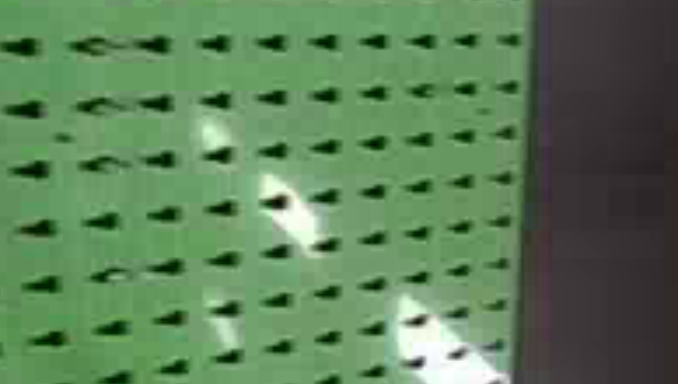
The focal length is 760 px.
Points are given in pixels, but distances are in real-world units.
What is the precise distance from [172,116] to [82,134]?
72 millimetres

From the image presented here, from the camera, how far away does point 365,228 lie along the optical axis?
760mm

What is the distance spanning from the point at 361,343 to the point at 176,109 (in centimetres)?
30.6

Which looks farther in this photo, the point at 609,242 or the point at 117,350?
the point at 609,242

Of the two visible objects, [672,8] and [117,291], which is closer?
[117,291]

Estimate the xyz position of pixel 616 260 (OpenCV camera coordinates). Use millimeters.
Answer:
(372, 92, 973)

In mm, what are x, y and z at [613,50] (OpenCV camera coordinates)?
(336, -173, 881)

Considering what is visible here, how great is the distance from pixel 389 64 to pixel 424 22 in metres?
0.05

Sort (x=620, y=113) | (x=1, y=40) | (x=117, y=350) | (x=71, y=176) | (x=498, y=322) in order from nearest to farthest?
(x=1, y=40) < (x=71, y=176) < (x=117, y=350) < (x=498, y=322) < (x=620, y=113)

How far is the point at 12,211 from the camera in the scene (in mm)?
650

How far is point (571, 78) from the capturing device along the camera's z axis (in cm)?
87.1

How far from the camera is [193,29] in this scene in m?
0.66

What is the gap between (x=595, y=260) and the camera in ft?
3.15

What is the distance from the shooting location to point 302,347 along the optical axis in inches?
30.34

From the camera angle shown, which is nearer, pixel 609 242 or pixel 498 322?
pixel 498 322

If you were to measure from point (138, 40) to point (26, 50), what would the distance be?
8.4 cm

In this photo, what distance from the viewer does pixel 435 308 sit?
0.81 m

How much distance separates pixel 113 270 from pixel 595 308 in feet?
2.02

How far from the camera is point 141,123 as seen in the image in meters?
0.66

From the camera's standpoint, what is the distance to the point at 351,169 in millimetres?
738

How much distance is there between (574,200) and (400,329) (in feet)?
0.96

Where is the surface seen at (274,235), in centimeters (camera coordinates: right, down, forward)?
(-5.8, 4.0, 73.0)

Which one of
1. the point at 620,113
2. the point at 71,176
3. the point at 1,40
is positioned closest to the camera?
the point at 1,40
